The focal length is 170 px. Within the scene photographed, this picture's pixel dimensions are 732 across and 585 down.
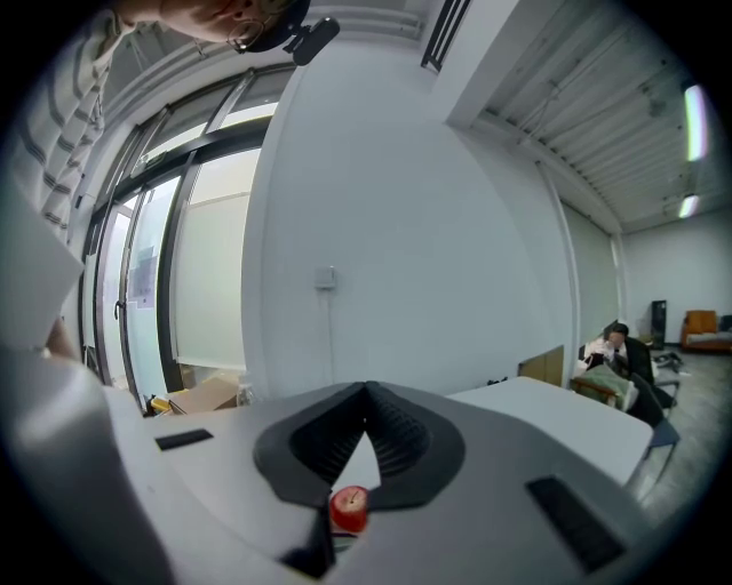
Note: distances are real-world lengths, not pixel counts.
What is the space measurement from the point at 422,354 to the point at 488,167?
129.7 centimetres

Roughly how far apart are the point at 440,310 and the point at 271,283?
2.482ft

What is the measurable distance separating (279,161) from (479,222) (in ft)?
3.678

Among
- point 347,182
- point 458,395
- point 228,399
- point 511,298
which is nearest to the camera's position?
point 228,399

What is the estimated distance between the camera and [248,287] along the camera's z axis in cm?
64.9

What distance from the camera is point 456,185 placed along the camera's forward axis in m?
0.825

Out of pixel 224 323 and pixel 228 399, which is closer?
pixel 228 399

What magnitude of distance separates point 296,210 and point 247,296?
0.433m

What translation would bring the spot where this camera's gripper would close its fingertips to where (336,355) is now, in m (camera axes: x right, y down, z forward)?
(-0.122, 0.206, 0.584)

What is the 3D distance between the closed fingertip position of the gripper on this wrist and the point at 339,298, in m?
0.610

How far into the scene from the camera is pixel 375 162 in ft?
2.510

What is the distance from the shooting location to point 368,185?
2.466 ft

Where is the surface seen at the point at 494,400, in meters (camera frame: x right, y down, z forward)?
(0.479, 0.404, 0.504)

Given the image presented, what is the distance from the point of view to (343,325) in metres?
0.702

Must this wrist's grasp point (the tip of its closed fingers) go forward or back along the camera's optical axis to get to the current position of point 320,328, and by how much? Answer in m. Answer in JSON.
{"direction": "forward", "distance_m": 0.582}

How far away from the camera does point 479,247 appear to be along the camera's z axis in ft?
2.679

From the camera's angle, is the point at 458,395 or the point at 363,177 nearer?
the point at 458,395

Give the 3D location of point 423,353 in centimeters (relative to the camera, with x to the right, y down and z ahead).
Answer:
(25.3, 27.1, 73.8)

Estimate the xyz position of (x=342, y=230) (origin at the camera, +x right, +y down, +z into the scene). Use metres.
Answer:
(-0.110, -0.278, 0.723)

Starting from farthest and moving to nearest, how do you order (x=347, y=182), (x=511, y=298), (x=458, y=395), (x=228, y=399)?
1. (x=511, y=298)
2. (x=347, y=182)
3. (x=458, y=395)
4. (x=228, y=399)

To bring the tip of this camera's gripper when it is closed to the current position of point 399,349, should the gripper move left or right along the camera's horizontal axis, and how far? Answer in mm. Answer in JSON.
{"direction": "right", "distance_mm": 146}

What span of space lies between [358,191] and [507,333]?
3.605 ft

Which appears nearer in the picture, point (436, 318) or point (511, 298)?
point (436, 318)

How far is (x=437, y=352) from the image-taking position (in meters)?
0.748

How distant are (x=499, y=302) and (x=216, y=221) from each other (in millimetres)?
1852

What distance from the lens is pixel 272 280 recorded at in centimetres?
67.2

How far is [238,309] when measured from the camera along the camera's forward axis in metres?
0.874
